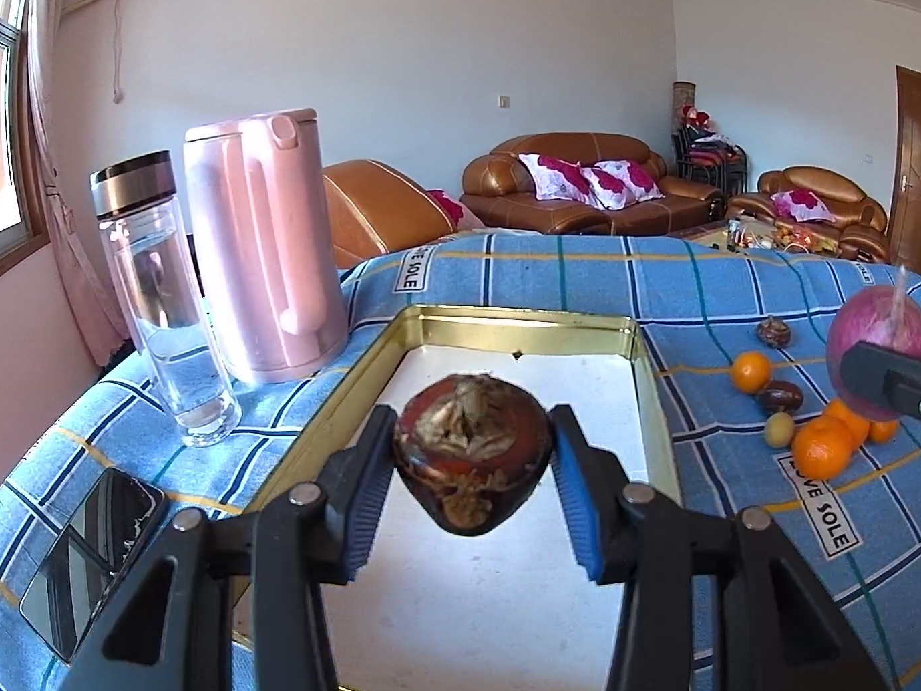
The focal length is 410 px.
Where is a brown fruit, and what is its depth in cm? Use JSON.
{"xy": [474, 439], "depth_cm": 9.7}
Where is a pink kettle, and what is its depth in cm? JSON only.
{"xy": [255, 182], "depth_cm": 25.7}
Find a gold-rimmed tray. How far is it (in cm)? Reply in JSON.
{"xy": [492, 629], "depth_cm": 14.4}
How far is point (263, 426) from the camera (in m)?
0.280
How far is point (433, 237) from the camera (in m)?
1.230
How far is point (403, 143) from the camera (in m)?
2.416
